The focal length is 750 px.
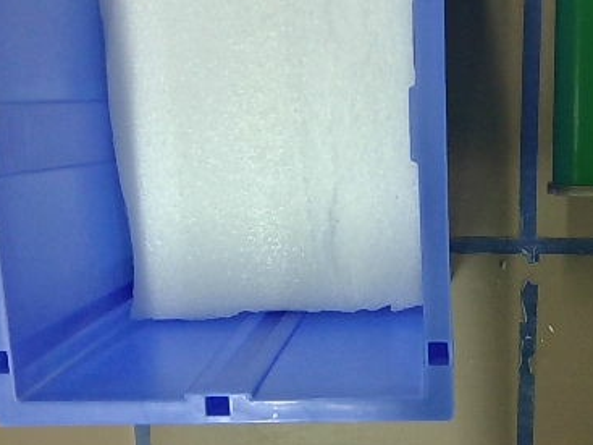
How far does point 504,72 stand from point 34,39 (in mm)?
243

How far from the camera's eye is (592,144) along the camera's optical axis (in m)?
0.343

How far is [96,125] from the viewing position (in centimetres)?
41.4

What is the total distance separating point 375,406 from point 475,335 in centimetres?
14.5

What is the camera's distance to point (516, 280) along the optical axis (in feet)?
1.413

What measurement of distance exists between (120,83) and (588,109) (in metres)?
0.246

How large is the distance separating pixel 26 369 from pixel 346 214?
0.566 feet

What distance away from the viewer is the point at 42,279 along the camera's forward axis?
364 millimetres

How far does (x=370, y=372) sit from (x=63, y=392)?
13.8cm

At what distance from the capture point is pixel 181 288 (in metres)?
0.431

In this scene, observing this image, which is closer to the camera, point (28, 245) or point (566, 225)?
point (28, 245)

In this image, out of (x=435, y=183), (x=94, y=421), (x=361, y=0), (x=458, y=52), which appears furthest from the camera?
(x=458, y=52)

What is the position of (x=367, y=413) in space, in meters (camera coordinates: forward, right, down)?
(0.316, 0.030, 0.081)

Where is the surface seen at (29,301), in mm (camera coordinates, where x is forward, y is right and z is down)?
(354, -119, 36)

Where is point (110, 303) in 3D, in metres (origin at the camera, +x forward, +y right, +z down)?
(0.423, -0.100, 0.044)

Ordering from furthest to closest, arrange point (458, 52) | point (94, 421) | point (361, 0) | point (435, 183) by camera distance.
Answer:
point (458, 52)
point (361, 0)
point (94, 421)
point (435, 183)

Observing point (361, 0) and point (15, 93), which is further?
point (361, 0)

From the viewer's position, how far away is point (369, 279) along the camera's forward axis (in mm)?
413

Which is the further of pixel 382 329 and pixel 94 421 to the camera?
pixel 382 329

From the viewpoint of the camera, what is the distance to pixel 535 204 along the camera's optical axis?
422 millimetres

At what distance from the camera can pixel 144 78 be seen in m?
0.417

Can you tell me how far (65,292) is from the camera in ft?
1.253

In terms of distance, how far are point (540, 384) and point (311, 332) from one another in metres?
0.149
